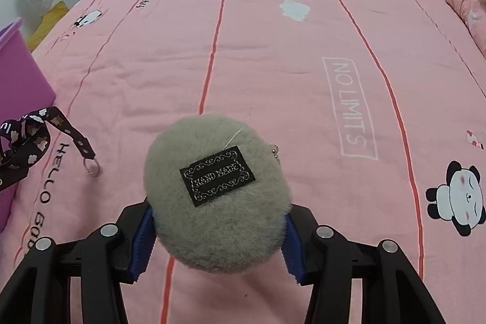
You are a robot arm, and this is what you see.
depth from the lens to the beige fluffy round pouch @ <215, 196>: 8 cm
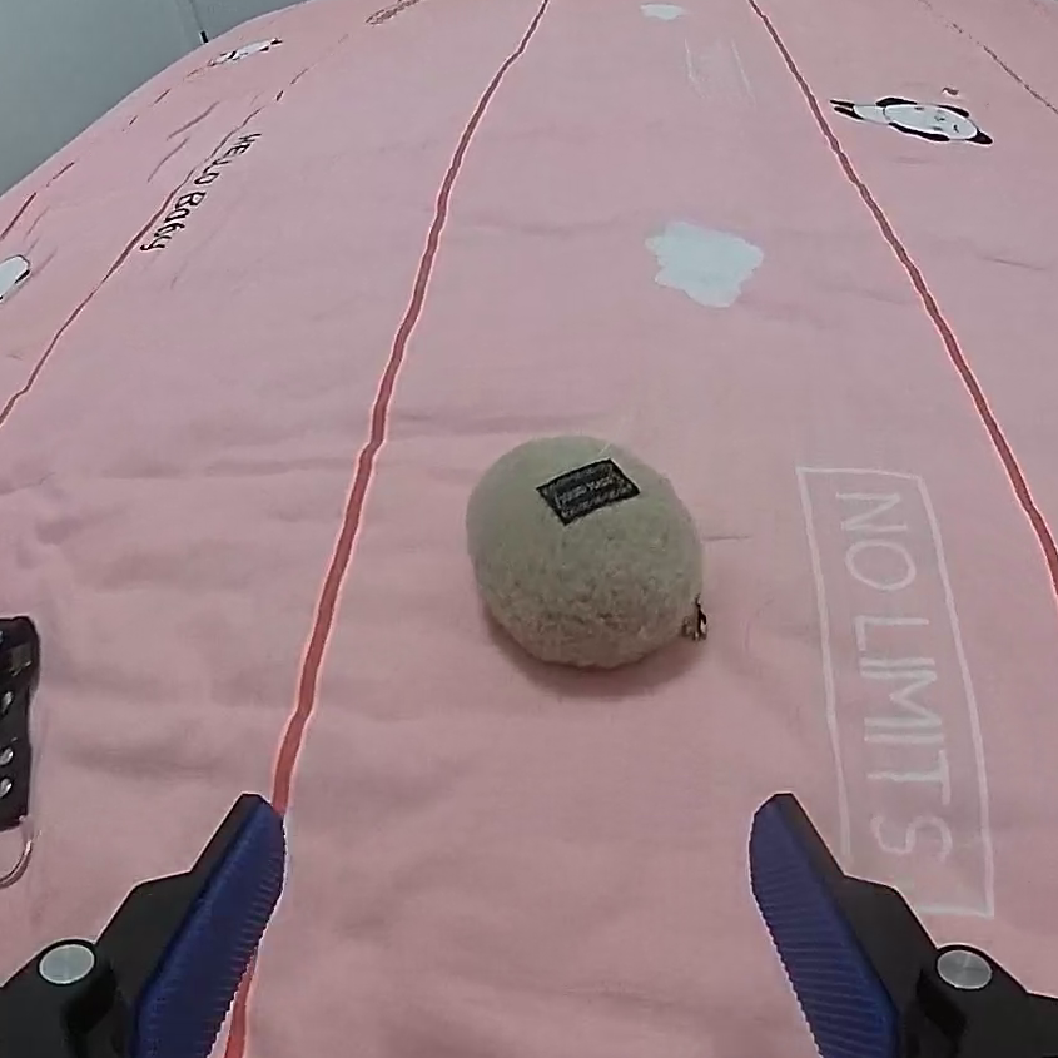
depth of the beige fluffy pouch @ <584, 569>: 21 cm
